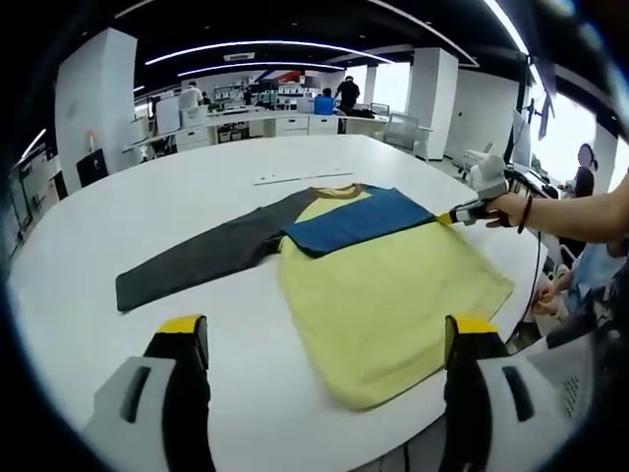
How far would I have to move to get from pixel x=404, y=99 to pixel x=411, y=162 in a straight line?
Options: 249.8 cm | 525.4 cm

525.4 cm

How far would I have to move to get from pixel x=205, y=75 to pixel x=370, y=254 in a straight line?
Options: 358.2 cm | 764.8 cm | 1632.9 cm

764.8 cm

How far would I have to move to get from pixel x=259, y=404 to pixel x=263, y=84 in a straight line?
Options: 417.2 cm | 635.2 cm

635.2 cm

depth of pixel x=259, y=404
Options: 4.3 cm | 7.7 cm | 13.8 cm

13.8 cm

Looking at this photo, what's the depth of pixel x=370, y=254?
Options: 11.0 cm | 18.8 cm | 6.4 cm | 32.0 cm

32.0 cm

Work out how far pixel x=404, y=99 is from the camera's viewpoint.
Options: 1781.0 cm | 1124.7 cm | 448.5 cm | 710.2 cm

448.5 cm

